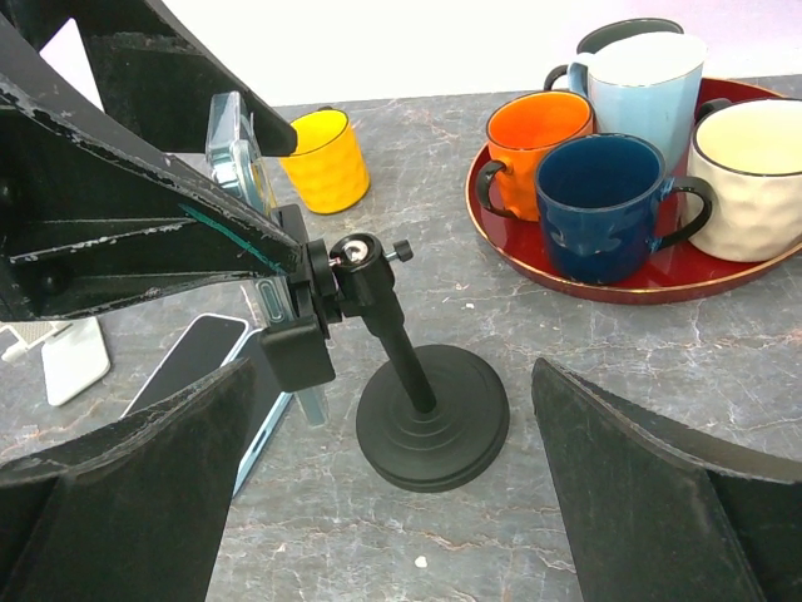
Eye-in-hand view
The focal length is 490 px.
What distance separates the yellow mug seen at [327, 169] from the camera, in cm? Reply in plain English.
In camera coordinates, the yellow mug seen at [327, 169] has a depth of 51.7cm.

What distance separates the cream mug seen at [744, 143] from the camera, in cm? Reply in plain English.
In camera coordinates, the cream mug seen at [744, 143] has a depth of 33.9cm.

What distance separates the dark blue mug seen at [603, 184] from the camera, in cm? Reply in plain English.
In camera coordinates, the dark blue mug seen at [603, 184] has a depth of 39.7cm.

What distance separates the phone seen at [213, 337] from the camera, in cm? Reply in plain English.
In camera coordinates, the phone seen at [213, 337] has a depth of 47.0cm.

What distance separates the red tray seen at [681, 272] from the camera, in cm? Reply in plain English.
In camera coordinates, the red tray seen at [681, 272] has a depth of 37.4cm.

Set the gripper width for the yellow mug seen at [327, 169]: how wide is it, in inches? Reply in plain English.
The width across the yellow mug seen at [327, 169] works out to 3.2in.

